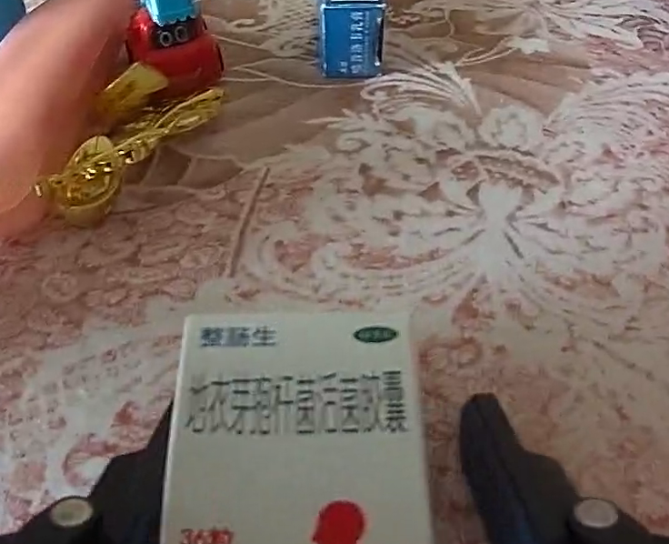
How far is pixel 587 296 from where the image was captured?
0.144 metres

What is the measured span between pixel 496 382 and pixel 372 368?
0.166 feet

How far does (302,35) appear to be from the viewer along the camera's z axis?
240 mm

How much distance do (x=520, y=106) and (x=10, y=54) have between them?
0.658 ft

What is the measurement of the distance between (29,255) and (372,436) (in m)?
0.131

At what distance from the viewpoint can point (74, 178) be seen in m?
0.156

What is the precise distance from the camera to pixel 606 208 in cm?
16.5

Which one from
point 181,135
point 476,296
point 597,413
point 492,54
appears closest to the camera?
point 597,413

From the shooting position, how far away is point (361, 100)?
20.4cm

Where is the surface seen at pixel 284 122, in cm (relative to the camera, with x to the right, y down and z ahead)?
(-1.8, -5.4, 19.7)

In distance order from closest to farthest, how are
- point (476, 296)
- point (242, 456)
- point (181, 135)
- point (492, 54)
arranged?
point (242, 456), point (476, 296), point (181, 135), point (492, 54)

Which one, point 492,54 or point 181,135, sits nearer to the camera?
point 181,135

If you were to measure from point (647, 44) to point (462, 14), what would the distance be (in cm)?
10.1

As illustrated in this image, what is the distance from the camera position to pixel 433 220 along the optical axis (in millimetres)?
164

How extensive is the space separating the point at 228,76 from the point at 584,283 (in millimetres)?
158

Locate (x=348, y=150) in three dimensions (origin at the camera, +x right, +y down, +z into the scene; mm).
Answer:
(5, -41, 186)

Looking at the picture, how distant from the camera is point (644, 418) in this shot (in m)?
0.120

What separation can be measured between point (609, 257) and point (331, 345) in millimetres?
101

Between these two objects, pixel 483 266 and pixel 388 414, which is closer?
pixel 388 414

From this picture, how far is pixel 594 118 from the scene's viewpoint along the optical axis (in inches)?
7.72

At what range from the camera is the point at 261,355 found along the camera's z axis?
0.094 meters

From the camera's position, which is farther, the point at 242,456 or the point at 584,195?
the point at 584,195

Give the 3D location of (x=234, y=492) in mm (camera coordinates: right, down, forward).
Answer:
(-15, 33, 78)
